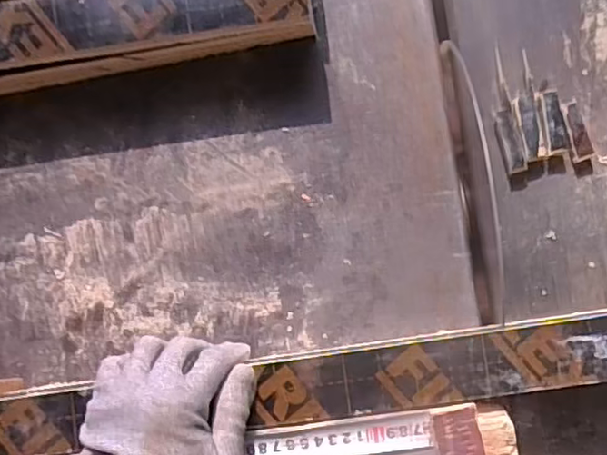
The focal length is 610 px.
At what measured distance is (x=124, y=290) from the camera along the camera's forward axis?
508 mm

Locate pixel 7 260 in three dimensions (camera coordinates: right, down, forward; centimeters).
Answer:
(-24.4, 3.0, 52.5)

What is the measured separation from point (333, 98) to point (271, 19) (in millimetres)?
78

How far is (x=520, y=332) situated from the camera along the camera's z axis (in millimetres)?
410

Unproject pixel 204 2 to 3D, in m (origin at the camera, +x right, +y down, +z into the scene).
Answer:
(-0.070, -0.161, 0.474)

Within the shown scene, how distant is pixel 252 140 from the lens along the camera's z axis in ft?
1.676

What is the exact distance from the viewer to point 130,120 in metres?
0.527

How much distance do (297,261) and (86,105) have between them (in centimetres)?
22.0

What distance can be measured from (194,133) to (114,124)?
0.222ft

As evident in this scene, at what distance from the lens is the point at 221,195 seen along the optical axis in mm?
508

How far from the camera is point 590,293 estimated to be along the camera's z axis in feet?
1.514

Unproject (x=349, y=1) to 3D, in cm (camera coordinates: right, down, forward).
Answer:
(3.9, -18.0, 51.7)

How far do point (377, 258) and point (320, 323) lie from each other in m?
0.070

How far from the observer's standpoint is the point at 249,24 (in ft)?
1.542

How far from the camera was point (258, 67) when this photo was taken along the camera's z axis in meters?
0.518

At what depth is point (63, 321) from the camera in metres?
0.510

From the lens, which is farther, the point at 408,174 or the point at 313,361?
the point at 408,174

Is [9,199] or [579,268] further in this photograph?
[9,199]

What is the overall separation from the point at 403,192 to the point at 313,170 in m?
0.075

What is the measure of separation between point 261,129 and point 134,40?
0.112m
